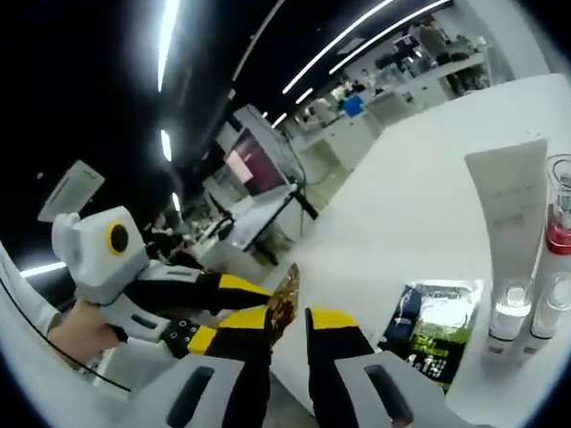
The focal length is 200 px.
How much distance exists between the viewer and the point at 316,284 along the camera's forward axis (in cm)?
40.4

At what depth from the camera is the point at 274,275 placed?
1.856 feet

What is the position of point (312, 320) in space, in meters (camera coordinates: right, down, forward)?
(0.013, 0.051, 0.087)

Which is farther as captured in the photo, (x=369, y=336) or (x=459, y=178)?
(x=459, y=178)

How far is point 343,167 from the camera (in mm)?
3173

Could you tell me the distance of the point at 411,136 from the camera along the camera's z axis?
2.097 ft

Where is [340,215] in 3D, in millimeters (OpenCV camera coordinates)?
(160, 5, 572)

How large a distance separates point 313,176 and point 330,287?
3.31 m

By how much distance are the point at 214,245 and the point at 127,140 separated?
219.7 centimetres

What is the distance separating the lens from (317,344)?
68mm

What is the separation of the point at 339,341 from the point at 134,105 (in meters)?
2.91

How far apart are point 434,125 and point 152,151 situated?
11.992 feet

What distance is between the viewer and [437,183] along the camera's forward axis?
352mm

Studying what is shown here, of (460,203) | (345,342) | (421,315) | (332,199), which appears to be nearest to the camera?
(345,342)

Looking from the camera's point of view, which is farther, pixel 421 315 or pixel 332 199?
pixel 332 199

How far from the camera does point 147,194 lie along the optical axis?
3346mm

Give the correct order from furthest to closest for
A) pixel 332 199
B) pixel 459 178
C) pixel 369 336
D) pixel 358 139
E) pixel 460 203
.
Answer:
pixel 358 139 > pixel 332 199 > pixel 459 178 > pixel 460 203 > pixel 369 336

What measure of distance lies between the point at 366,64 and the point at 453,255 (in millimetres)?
5005

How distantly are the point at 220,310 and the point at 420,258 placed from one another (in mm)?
288

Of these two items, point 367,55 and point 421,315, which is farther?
point 367,55

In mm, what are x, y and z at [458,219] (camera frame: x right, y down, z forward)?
(288, 7, 247)

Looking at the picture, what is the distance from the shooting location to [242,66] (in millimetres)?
2781

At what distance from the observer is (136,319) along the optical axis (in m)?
0.10
